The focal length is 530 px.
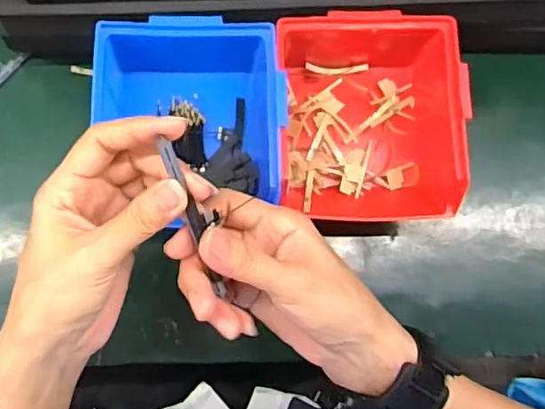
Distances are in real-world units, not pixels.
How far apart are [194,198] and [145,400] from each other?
31.0 centimetres

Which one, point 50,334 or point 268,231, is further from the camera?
point 268,231

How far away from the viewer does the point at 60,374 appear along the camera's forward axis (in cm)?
26.6

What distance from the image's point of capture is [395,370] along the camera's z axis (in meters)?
0.301

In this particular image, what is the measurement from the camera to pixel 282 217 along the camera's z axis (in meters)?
0.292

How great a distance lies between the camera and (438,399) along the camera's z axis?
1.004ft

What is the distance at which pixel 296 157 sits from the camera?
40.9 cm

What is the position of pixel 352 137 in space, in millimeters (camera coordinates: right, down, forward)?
(58, -50, 417)

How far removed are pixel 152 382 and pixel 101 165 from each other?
0.312 metres

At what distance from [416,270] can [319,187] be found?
3.73 inches

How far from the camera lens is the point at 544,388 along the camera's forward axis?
383 millimetres

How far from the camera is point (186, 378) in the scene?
1.701ft

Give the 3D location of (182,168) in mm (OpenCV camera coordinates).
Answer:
(-43, -17, 252)

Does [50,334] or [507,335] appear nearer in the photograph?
[50,334]

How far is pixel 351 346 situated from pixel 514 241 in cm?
20.0

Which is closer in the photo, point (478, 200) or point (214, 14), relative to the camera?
point (214, 14)

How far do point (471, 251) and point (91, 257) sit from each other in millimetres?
295

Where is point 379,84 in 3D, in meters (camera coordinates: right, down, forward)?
(0.080, -0.092, 0.429)

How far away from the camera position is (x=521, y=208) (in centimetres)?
43.5

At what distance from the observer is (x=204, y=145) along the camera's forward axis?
1.308 feet

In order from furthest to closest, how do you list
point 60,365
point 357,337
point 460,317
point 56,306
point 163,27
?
point 460,317 > point 163,27 > point 357,337 > point 60,365 > point 56,306

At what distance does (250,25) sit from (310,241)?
0.162 m

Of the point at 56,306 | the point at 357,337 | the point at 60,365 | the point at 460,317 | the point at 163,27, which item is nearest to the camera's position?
the point at 56,306
